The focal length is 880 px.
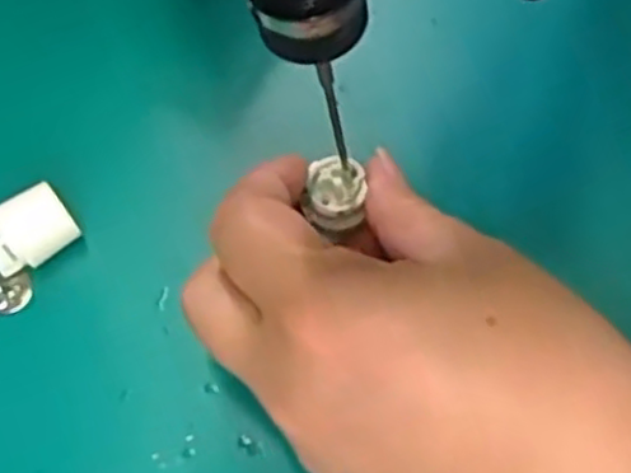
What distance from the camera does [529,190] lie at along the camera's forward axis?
0.304 metres

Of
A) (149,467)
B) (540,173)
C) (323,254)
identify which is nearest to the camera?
(323,254)

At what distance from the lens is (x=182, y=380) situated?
0.869 ft

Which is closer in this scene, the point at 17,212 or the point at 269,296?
the point at 269,296

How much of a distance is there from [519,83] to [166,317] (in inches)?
5.86

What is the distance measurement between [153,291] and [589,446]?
0.147 meters

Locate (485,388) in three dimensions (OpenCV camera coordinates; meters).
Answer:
(0.036, 0.032, 0.184)

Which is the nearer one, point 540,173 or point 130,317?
point 130,317

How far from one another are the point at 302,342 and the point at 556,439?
0.058 meters

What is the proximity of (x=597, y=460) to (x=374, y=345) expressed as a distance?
0.052 metres

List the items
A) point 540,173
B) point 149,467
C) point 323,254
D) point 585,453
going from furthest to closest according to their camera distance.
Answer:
1. point 540,173
2. point 149,467
3. point 323,254
4. point 585,453

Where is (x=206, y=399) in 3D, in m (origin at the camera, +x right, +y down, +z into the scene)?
(-0.032, 0.049, 0.263)

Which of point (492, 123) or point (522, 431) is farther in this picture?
point (492, 123)

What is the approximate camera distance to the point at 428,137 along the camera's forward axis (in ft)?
1.044

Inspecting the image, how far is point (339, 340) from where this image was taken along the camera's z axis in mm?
192

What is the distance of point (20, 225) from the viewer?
0.880ft

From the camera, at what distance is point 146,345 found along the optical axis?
269 mm

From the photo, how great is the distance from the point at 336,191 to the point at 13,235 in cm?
9.8

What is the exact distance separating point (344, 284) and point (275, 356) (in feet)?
0.080

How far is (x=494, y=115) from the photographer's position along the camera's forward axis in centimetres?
31.5

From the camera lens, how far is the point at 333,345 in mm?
192

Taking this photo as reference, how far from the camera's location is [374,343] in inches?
7.47

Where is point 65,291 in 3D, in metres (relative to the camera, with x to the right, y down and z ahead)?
(-0.079, 0.017, 0.280)
